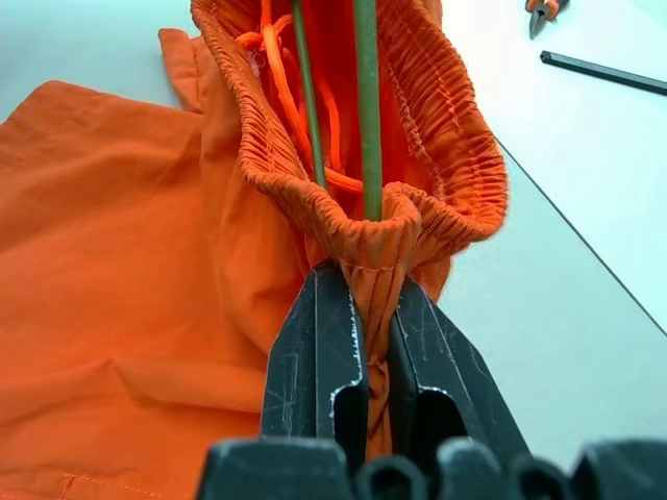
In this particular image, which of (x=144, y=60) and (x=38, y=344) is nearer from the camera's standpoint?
(x=38, y=344)

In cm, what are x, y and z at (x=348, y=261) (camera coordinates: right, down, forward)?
(0.3, 0.3, 7.4)

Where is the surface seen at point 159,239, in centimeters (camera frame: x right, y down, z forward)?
(-9.4, -0.5, 22.7)

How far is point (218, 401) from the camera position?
0.175 metres

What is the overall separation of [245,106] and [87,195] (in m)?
0.172

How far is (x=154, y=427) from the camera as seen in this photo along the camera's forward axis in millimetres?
172

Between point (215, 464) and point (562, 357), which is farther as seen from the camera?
point (562, 357)

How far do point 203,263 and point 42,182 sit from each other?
104 mm

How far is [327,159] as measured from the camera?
0.124 meters

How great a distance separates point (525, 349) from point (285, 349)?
214 millimetres

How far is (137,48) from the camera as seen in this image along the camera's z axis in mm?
327

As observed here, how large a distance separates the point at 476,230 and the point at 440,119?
0.040 meters

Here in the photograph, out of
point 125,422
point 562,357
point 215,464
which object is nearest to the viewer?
point 215,464

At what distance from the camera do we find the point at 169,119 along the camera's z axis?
0.866 feet

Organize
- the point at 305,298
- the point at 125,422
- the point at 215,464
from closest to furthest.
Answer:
the point at 215,464 < the point at 305,298 < the point at 125,422

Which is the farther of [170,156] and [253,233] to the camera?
[170,156]

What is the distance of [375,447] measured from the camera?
7.4 cm

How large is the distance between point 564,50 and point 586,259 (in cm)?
27.8

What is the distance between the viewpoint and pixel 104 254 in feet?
0.710

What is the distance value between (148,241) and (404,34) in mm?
173

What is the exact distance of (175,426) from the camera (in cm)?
17.3

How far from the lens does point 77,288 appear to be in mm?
205

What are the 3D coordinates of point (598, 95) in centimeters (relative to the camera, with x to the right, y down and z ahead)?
(26.9, -15.3, 41.2)
